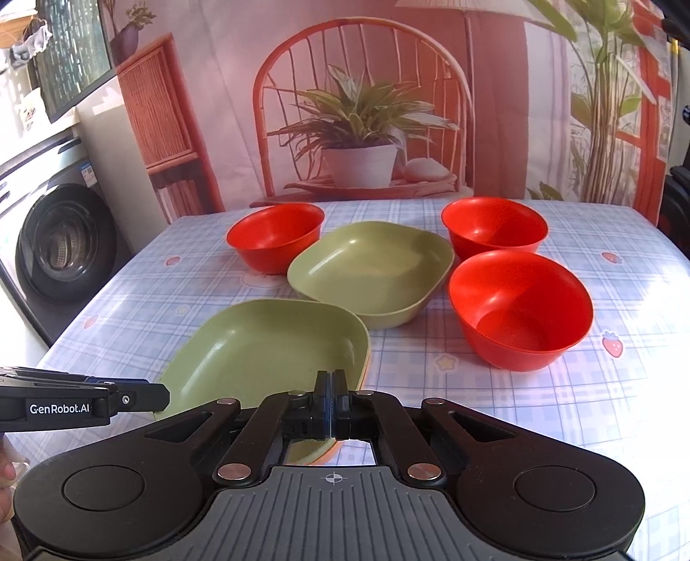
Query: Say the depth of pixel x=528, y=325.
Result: 24.2 centimetres
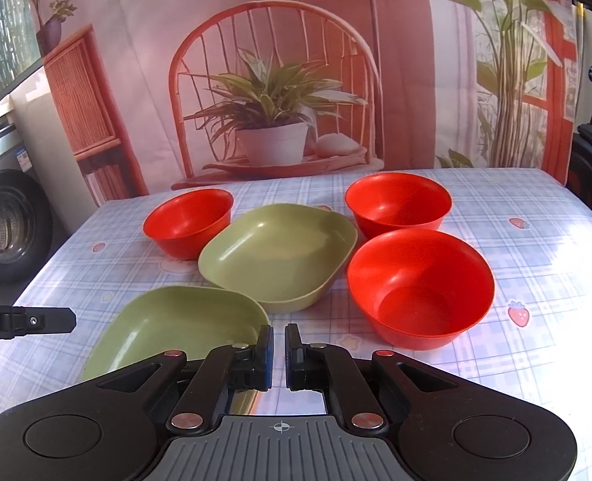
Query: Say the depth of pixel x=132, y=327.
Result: 22.1 centimetres
